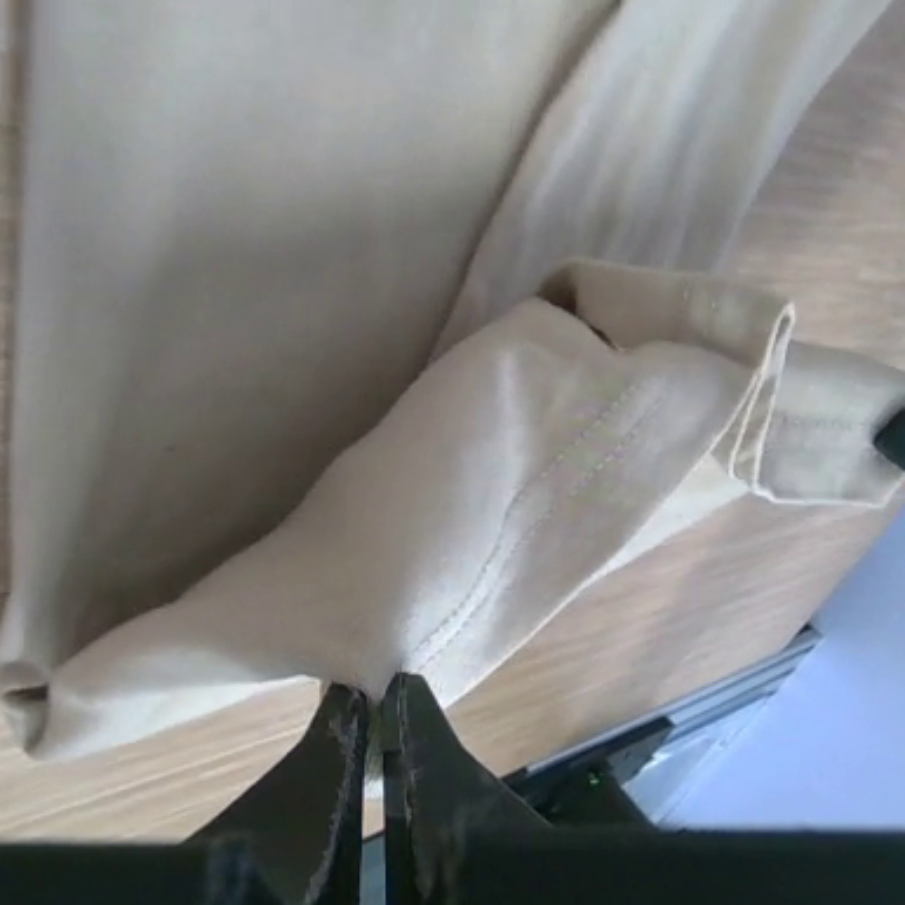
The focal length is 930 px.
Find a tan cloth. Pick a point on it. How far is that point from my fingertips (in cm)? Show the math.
Where the fingertips would meet: pixel (381, 673), depth ≈ 14.9 cm
Tan cloth: pixel (266, 189), depth ≈ 18.6 cm
Forward = object depth - fingertip depth = 18.6 - 14.9 = 3.7 cm
Right of the fingertips ≈ -2.4 cm
Down from the fingertips ≈ -9.3 cm
Straight-line distance = √(forward² + right² + down²) = √(3.7² + (-2.4)² + (-9.3)²) = 10.3 cm
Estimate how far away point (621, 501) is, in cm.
18.3
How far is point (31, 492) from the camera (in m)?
0.205
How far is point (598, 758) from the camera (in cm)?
60.7
